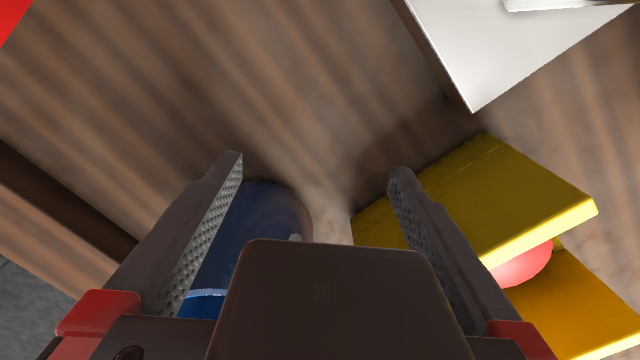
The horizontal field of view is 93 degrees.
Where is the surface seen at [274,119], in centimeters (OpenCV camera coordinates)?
(-3.2, -4.2, 21.1)

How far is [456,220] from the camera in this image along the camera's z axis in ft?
0.562

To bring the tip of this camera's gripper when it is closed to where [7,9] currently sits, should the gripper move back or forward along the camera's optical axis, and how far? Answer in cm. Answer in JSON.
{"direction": "back", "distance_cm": 5.8}

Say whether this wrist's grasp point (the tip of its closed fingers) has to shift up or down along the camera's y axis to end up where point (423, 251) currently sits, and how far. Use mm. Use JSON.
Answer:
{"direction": "down", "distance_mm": 31}

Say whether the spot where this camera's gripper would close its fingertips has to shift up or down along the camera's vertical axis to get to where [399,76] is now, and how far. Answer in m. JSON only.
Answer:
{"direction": "up", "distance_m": 0.063}

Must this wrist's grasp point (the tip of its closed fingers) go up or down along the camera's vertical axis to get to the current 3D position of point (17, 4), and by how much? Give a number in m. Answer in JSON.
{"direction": "up", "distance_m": 0.061}

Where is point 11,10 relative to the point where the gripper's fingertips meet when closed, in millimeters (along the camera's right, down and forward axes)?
(-112, -59, -56)

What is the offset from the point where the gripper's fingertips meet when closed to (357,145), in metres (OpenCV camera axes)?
(0.029, -0.021, 0.052)

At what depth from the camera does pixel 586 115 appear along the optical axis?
211 millimetres

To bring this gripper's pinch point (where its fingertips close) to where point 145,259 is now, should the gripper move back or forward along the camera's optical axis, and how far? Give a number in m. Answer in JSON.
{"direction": "back", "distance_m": 0.083}

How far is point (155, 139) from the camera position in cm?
21.7

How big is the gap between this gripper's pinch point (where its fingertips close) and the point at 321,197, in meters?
0.074

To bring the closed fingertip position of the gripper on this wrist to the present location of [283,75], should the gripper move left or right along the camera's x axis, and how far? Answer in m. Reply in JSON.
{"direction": "left", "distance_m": 0.022}

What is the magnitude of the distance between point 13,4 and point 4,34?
1.7 cm

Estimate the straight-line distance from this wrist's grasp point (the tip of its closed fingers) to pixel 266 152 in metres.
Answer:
0.067

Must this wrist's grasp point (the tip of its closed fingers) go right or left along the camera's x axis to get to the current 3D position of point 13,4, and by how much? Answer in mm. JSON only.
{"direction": "left", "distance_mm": 110}

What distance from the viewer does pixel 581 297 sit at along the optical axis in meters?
0.200

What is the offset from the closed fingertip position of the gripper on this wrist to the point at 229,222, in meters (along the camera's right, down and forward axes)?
(-0.052, 0.029, 0.011)
